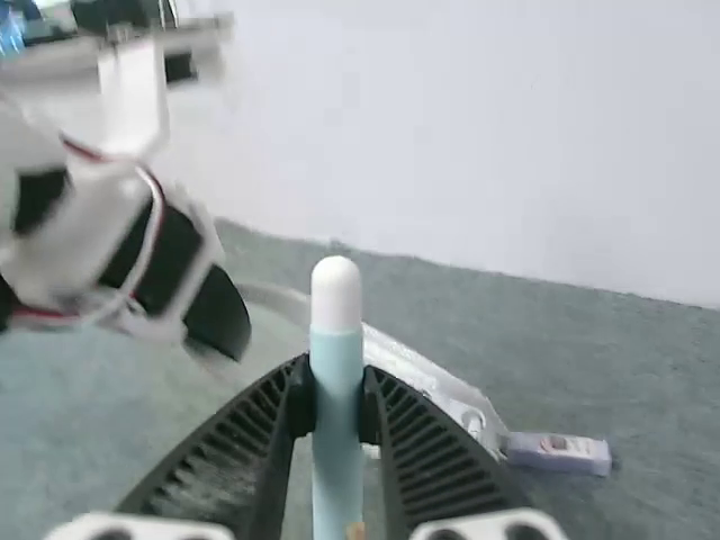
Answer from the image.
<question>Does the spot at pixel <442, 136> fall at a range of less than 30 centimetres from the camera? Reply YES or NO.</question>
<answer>NO</answer>
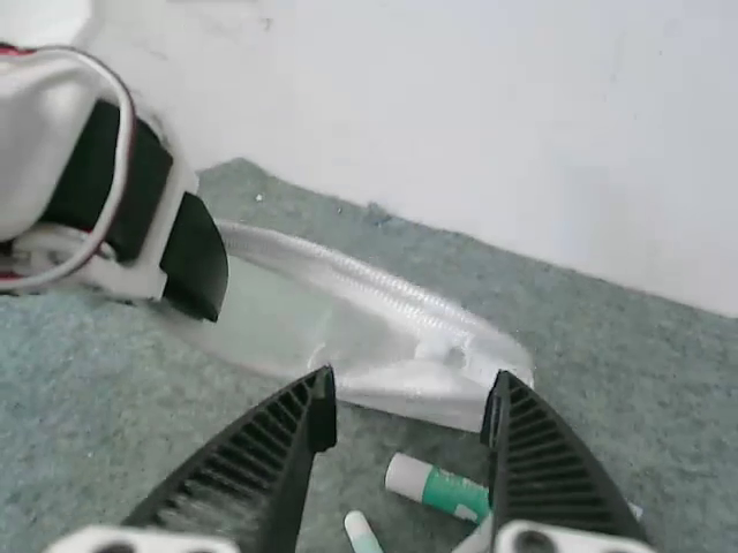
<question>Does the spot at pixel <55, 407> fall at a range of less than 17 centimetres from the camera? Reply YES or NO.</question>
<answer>NO</answer>
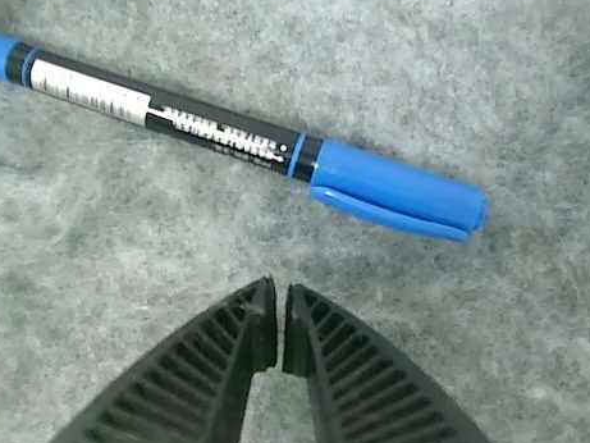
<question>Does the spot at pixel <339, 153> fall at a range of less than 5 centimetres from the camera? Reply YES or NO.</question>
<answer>NO</answer>
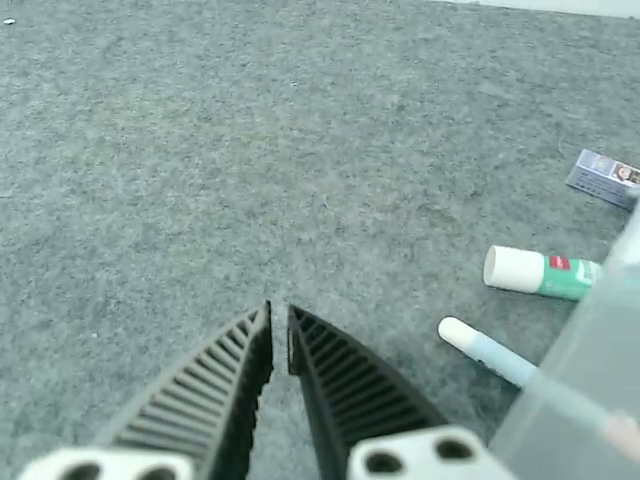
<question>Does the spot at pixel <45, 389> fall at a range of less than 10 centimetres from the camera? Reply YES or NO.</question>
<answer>NO</answer>
